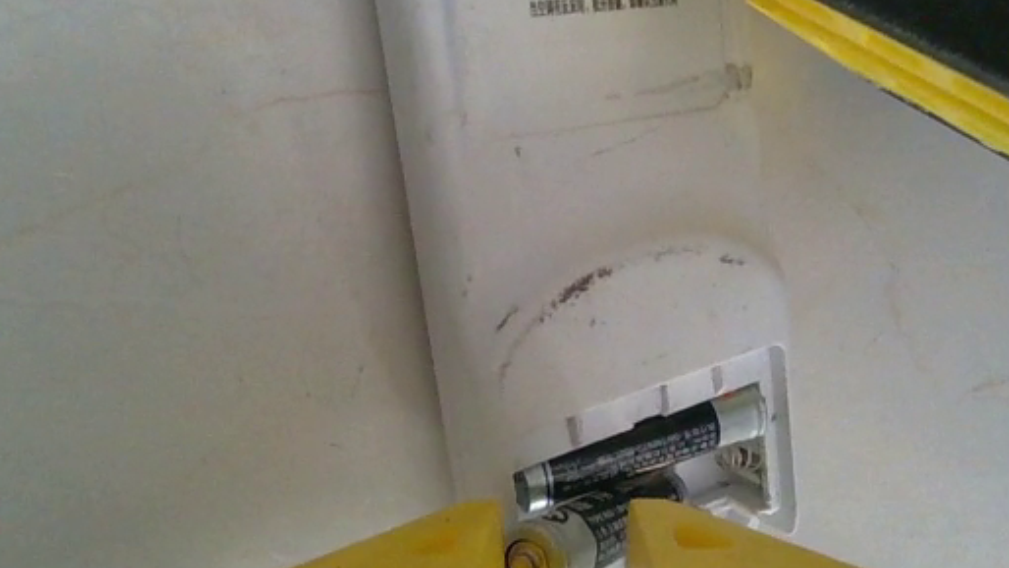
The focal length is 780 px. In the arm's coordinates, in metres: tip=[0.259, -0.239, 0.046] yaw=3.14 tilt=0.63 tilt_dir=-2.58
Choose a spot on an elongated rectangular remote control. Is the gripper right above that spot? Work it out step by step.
Elongated rectangular remote control: at (572, 171)
Going straight down, the gripper lands at: (541, 519)
Error right in the image ≈ 0.009 m
Error up in the image ≈ 0.043 m
Image right, in the arm's axes = (cos(yaw), sin(yaw)) = (cos(3.14), sin(3.14)) = (-1.000, 0.002)
Image up, in the arm's axes = (-sin(yaw), cos(yaw)) = (-0.002, -1.000)
Move = error right × image right + error up × image up = 0.009 × (-1.000, 0.002) + 0.043 × (-0.002, -1.000) = (-0.009, -0.043) m
New position = tip + move = (0.259, -0.239) + (-0.009, -0.043) = (0.250, -0.282) m
Length of the move = √((-0.009)² + (-0.043)²) = 0.044 m
Lined up (within 0.02 m)? 0.044 ≥ 0.02, so no
